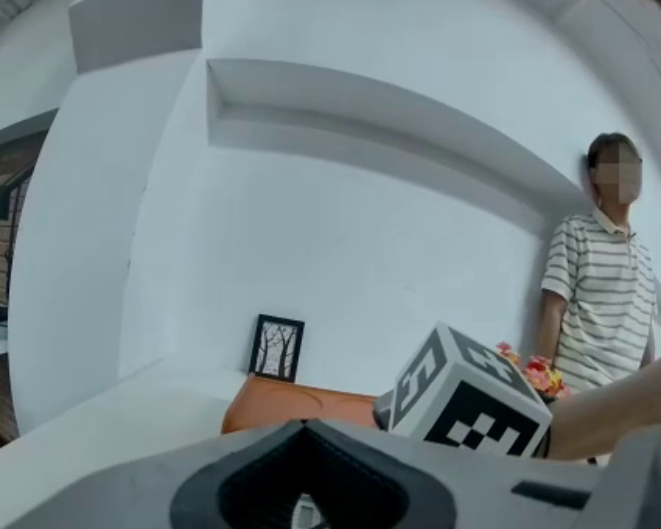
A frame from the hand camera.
### distance camera the container @ (x=274, y=406)
Answer in cm.
24.9 cm

### distance camera the spot at pixel (x=411, y=352)
Answer in cm.
59.1 cm

### distance camera the spot at pixel (x=145, y=136)
Answer in cm.
31.5 cm

